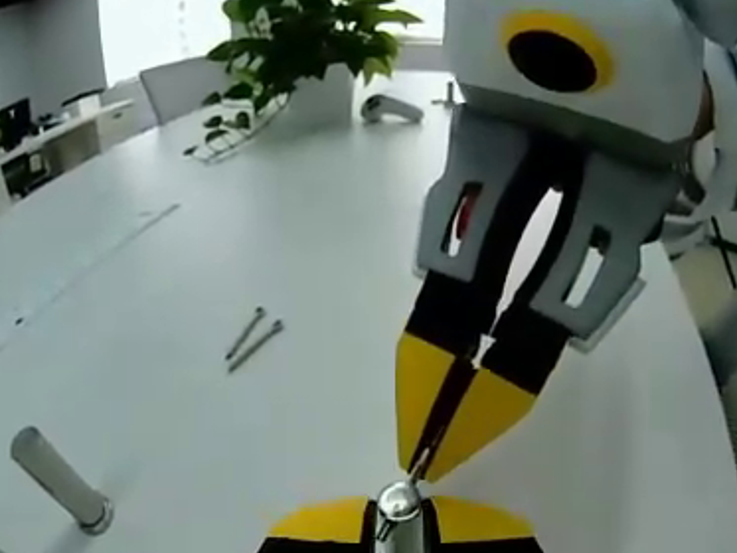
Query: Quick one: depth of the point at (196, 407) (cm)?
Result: 22.6 cm
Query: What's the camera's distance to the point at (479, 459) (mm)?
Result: 189 mm
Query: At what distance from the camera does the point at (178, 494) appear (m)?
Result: 0.177 m
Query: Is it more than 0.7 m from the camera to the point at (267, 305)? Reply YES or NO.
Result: NO
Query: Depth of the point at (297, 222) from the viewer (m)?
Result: 0.425 m
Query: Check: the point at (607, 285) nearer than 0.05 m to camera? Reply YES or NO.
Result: NO
